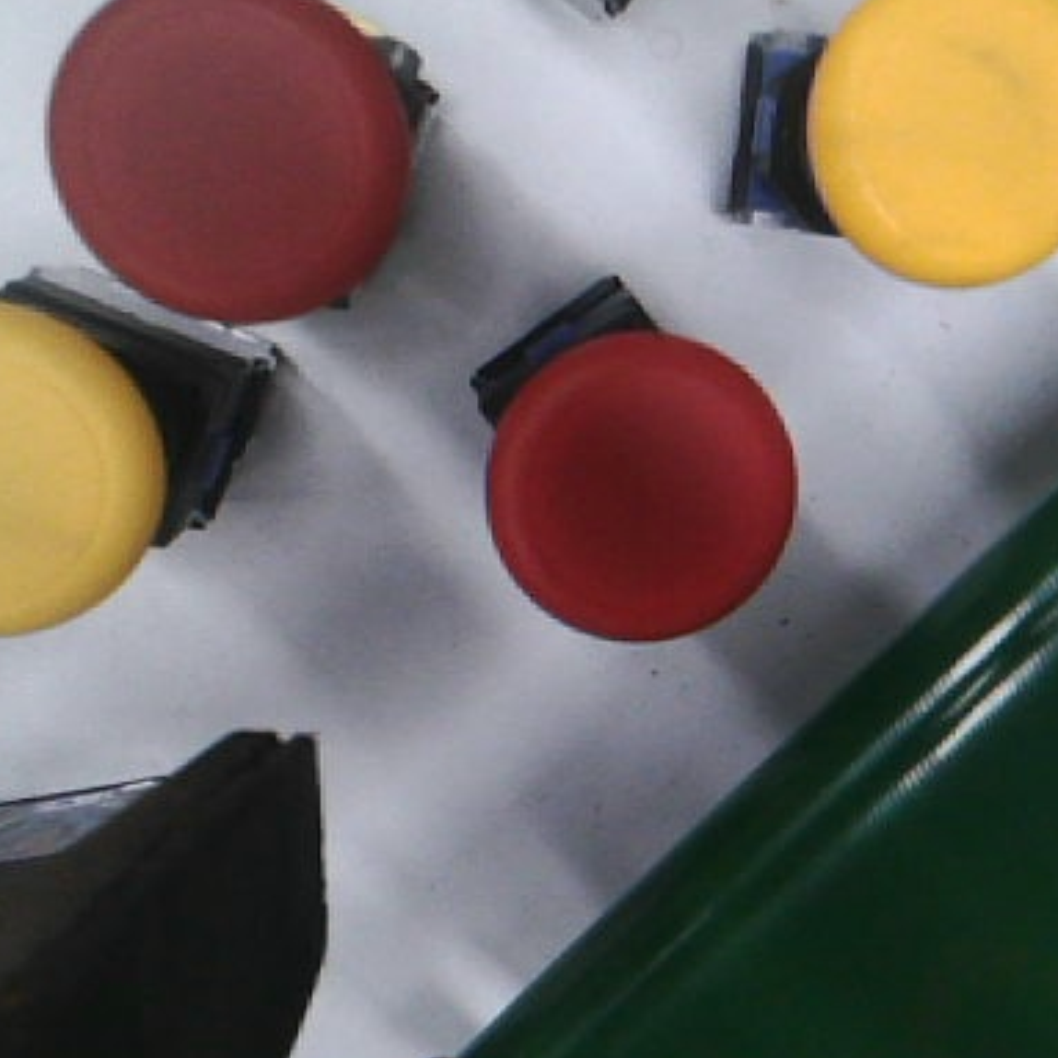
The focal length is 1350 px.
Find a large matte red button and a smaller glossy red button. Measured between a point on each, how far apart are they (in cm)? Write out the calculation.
Large matte red button: at (233, 142), depth: about 15.0 cm
Smaller glossy red button: at (642, 487), depth: about 16.5 cm
Difference across the image: about 5.8 cm
Depth difference = 16.5 - 15.0 = 1.5 cm
Total distance = sqrt(difference across the image^2 + depth difference^2) = sqrt(5.8^2 + 1.5^2) = 6.0 cm
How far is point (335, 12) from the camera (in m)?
0.15
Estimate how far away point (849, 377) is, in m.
0.24
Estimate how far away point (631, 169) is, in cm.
22.9
